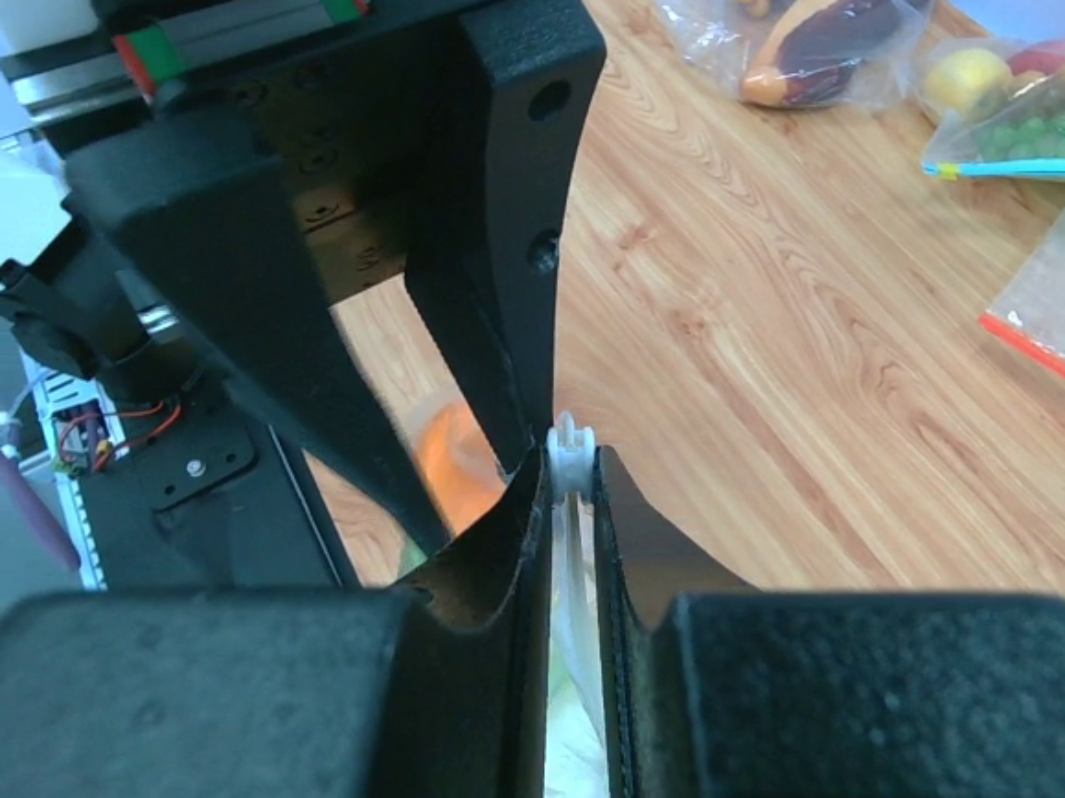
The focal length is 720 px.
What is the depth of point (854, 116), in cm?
61.1
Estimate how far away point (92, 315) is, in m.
0.375
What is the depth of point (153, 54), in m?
0.083
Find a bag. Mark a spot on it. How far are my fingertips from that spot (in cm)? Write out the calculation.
Where the fingertips would meet: pixel (575, 467), depth ~ 14.9 cm
Bag: pixel (795, 19), depth ~ 63.5 cm
Forward = object depth - fingertip depth = 63.5 - 14.9 = 48.6 cm
Right of the fingertips ~ 19.4 cm
Down from the fingertips ~ -33.6 cm
Straight-line distance = sqrt(forward**2 + right**2 + down**2) = sqrt(48.6**2 + 19.4**2 + (-33.6)**2) = 62.2 cm
